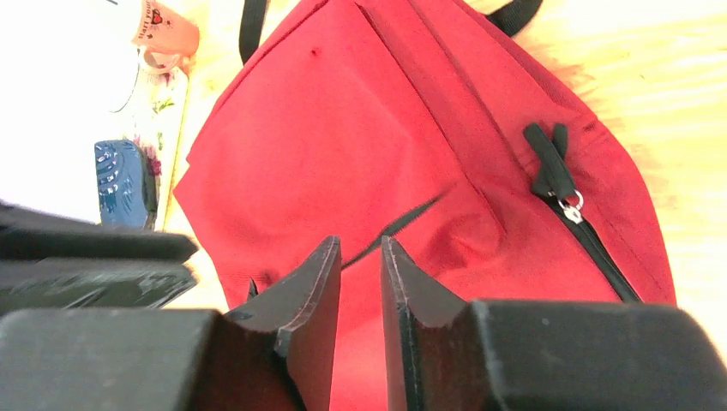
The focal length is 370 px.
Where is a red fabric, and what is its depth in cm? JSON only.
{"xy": [377, 107], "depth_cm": 22.1}
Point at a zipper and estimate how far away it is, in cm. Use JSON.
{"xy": [554, 186], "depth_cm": 20.2}
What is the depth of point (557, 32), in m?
0.27
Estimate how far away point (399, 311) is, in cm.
7.7
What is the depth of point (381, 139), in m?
0.22
